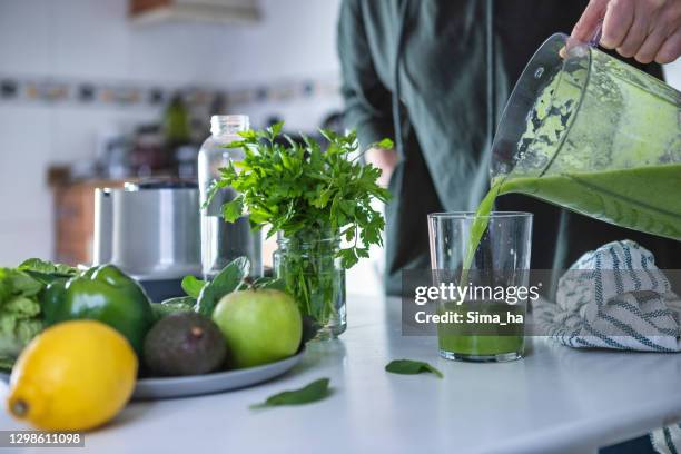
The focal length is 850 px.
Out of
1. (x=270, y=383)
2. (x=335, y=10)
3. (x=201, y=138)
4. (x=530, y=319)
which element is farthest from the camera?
(x=201, y=138)

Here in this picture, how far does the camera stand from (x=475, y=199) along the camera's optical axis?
1.66m

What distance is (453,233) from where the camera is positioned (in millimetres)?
921

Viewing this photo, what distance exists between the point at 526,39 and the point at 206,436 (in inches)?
43.6

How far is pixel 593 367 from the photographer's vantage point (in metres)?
0.88

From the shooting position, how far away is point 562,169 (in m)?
0.86

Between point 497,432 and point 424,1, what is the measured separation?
114 cm

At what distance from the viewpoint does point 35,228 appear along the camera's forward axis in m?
4.23

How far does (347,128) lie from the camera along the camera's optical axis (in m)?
2.02

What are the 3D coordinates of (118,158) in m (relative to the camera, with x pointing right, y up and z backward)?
(-1.09, 0.34, -4.17)

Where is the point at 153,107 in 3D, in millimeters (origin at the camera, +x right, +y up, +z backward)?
(-1017, 649, -4594)

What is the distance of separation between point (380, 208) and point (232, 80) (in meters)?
2.60

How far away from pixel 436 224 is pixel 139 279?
52 centimetres

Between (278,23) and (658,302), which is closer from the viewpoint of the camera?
(658,302)

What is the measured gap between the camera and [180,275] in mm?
1273

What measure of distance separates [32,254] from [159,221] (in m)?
3.23

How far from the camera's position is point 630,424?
703 millimetres

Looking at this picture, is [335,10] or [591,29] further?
[335,10]

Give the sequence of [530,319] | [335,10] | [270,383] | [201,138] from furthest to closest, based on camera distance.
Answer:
[201,138], [335,10], [530,319], [270,383]

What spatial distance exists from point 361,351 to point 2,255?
3.59 meters

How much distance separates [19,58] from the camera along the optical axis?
4.19 m

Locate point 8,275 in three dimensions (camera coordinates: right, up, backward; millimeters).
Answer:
(-315, -46, -803)

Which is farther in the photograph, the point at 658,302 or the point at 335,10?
the point at 335,10
